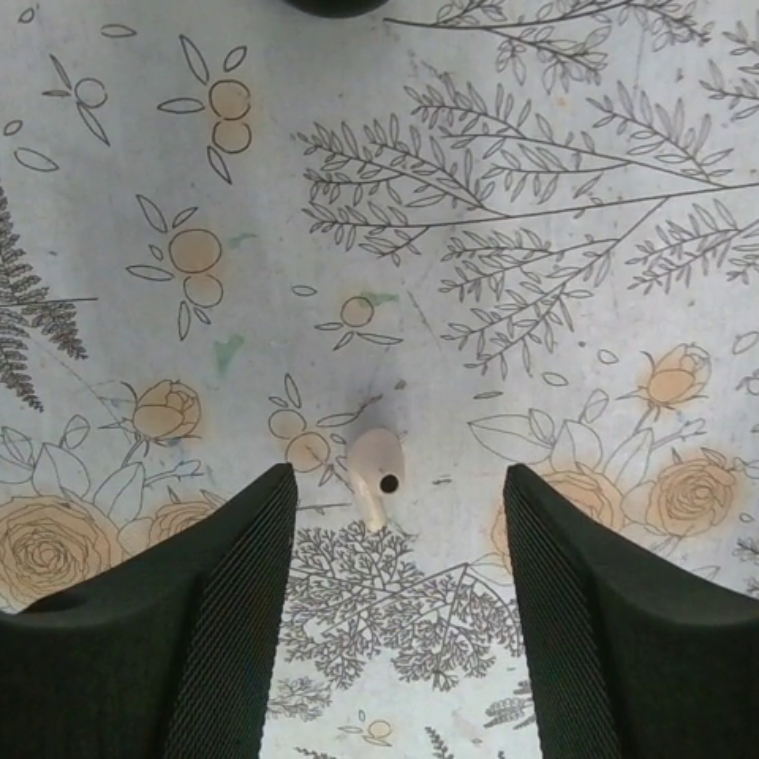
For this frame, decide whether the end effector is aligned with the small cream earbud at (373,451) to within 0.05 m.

Yes.

